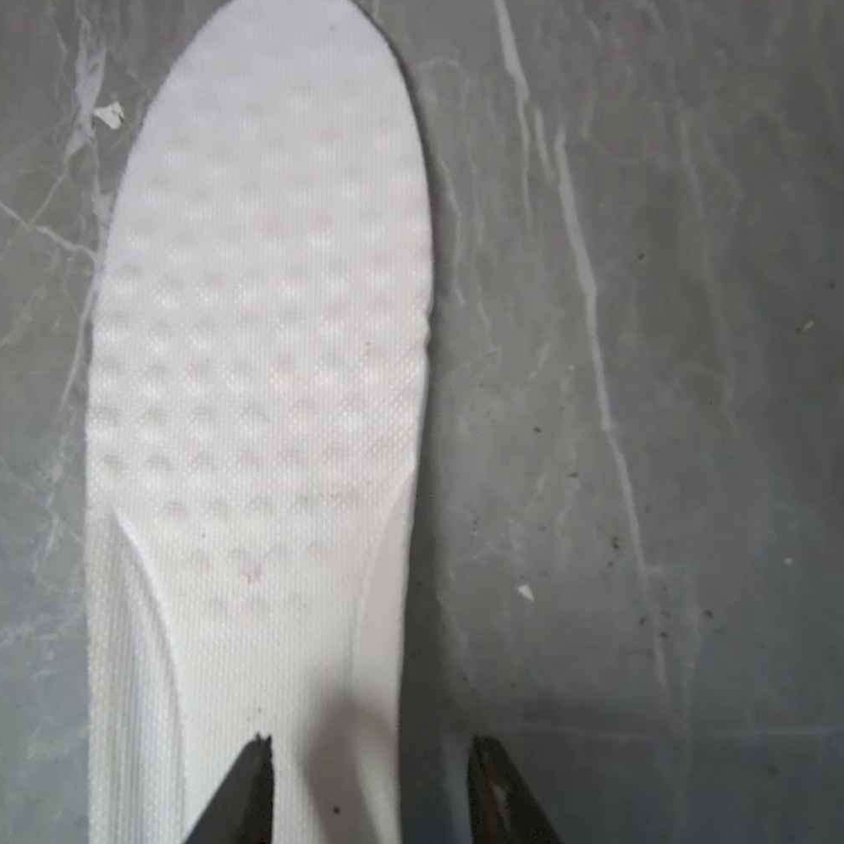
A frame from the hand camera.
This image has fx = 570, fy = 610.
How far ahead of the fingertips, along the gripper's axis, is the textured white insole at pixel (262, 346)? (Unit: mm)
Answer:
53 mm
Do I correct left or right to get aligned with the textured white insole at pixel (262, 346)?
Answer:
Left
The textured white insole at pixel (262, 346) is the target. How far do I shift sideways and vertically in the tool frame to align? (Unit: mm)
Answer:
24 mm to the left, 52 mm up
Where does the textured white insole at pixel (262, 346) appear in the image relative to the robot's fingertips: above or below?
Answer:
Above
